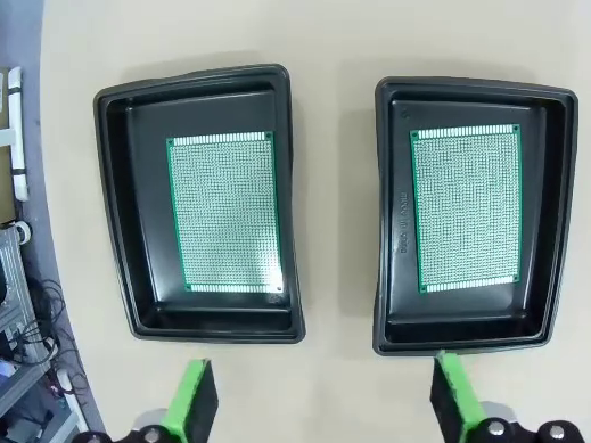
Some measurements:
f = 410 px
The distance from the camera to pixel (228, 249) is 30.5 cm.
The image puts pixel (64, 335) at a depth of 147.3 cm.
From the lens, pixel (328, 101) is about 27.0 cm away.
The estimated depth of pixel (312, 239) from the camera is 29.7 cm.
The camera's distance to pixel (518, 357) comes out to 30.2 cm.
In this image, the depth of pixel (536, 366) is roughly 30.2 cm.
